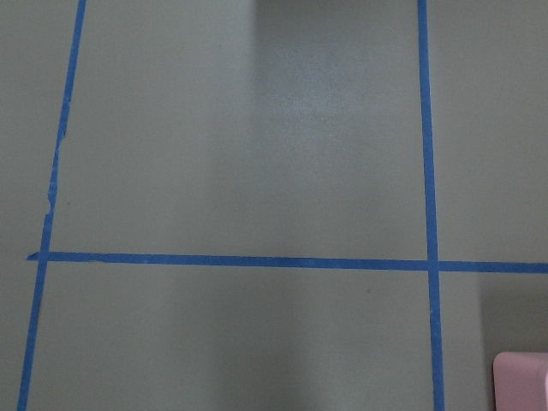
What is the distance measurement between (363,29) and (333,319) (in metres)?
0.315

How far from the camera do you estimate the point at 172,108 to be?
0.441 meters

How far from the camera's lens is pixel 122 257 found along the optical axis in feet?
1.354

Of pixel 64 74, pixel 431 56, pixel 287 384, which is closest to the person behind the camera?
pixel 287 384

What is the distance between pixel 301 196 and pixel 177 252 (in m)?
0.141

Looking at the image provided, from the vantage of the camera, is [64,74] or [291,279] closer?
[291,279]

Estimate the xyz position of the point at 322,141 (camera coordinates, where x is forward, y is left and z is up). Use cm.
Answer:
(42.0, -5.0, 6.6)

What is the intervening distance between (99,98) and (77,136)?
5.1 centimetres

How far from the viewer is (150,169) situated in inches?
16.87

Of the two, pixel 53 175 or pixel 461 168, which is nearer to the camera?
pixel 461 168

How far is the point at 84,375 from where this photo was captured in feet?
1.286

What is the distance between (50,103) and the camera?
0.454 meters

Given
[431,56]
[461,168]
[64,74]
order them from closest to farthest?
[461,168] → [431,56] → [64,74]

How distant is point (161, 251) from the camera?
411mm

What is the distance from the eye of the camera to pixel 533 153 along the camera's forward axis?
40.1 cm

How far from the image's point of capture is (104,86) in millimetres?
453

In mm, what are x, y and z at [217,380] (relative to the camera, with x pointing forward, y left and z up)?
(381, 55, -170)

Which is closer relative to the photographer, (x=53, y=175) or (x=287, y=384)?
(x=287, y=384)

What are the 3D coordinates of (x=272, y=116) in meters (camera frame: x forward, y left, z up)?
(0.430, 0.003, 0.095)

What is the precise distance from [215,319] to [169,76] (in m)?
0.272

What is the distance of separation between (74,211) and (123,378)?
0.181 metres

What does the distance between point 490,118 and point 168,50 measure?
36.0cm

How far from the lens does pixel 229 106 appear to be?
43.6cm
